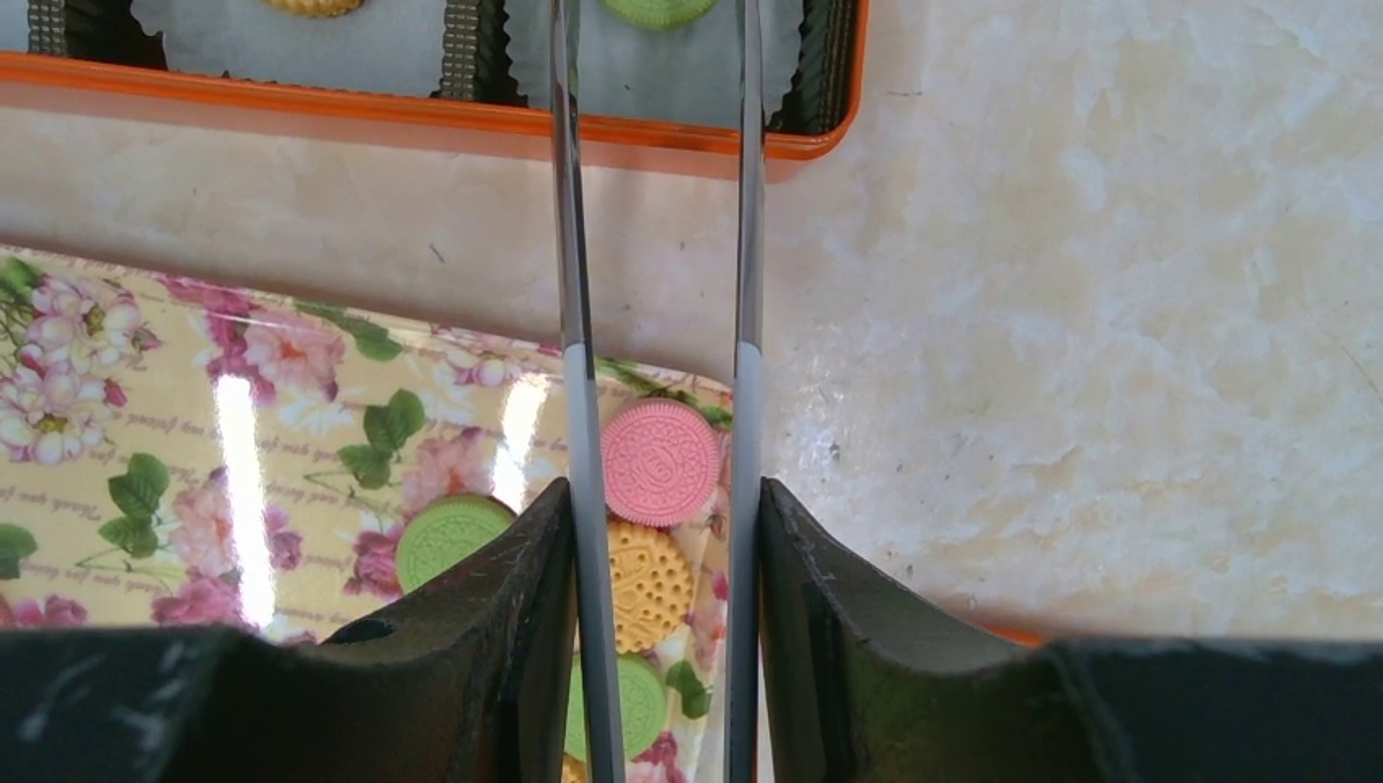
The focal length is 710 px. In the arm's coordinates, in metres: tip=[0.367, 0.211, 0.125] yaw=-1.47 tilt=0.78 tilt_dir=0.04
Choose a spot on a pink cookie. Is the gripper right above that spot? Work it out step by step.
Pink cookie: at (659, 447)
Spot straight below the gripper: (659, 431)
Gap right in the image ≈ 0.000 m
Gap up in the image ≈ -0.006 m
Image right, in the arm's axes = (cos(yaw), sin(yaw)) = (cos(-1.47), sin(-1.47)) = (0.101, -0.995)
Image up, in the arm's axes = (-sin(yaw), cos(yaw)) = (0.995, 0.101)
Move = gap right · image right + gap up · image up = 0.000 · (0.101, -0.995) + (-0.006) · (0.995, 0.101) = (-0.006, -0.001) m
Goal = tip + move = (0.367, 0.211) + (-0.006, -0.001) = (0.361, 0.210) m
Length of the move = √((-0.006)² + (-0.001)²) = 0.006 m
Lined up (within 0.02 m)? 0.006 < 0.02, so yes
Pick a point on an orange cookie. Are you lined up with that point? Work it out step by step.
Orange cookie: at (649, 571)
Spot straight below the gripper: (659, 431)
Gap right in the image ≈ -0.003 m
Gap up in the image ≈ -0.050 m
Image right, in the arm's axes = (cos(yaw), sin(yaw)) = (cos(-1.47), sin(-1.47)) = (0.101, -0.995)
Image up, in the arm's axes = (-sin(yaw), cos(yaw)) = (0.995, 0.101)
Move = gap right · image right + gap up · image up = -0.003 · (0.101, -0.995) + (-0.050) · (0.995, 0.101) = (-0.050, -0.002) m
Goal = tip + move = (0.367, 0.211) + (-0.050, -0.002) = (0.317, 0.209) m
Length of the move = √((-0.050)² + (-0.002)²) = 0.050 m
Lined up (within 0.02 m)? 0.050 ≥ 0.02, so no
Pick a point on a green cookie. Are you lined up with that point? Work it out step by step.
Green cookie: at (463, 521)
Spot straight below the gripper: (659, 431)
Gap right in the image ≈ -0.067 m
Gap up in the image ≈ -0.031 m
Image right, in the arm's axes = (cos(yaw), sin(yaw)) = (cos(-1.47), sin(-1.47)) = (0.101, -0.995)
Image up, in the arm's axes = (-sin(yaw), cos(yaw)) = (0.995, 0.101)
Move = gap right · image right + gap up · image up = -0.067 · (0.101, -0.995) + (-0.031) · (0.995, 0.101) = (-0.038, 0.064) m
Goal = tip + move = (0.367, 0.211) + (-0.038, 0.064) = (0.329, 0.275) m
Length of the move = √((-0.038)² + 0.064²) = 0.074 m
Lined up (within 0.02 m)? 0.074 ≥ 0.02, so no
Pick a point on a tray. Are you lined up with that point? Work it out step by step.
Tray: at (214, 406)
Spot straight below the gripper: (659, 431)
Gap right in the image ≈ -0.151 m
Gap up in the image ≈ 0.007 m
Image right, in the arm's axes = (cos(yaw), sin(yaw)) = (cos(-1.47), sin(-1.47)) = (0.101, -0.995)
Image up, in the arm's axes = (-sin(yaw), cos(yaw)) = (0.995, 0.101)
Move = gap right · image right + gap up · image up = -0.151 · (0.101, -0.995) + 0.007 · (0.995, 0.101) = (-0.008, 0.151) m
Goal = tip + move = (0.367, 0.211) + (-0.008, 0.151) = (0.359, 0.362) m
Length of the move = √((-0.008)² + 0.151²) = 0.151 m
Lined up (within 0.02 m)? 0.151 ≥ 0.02, so no
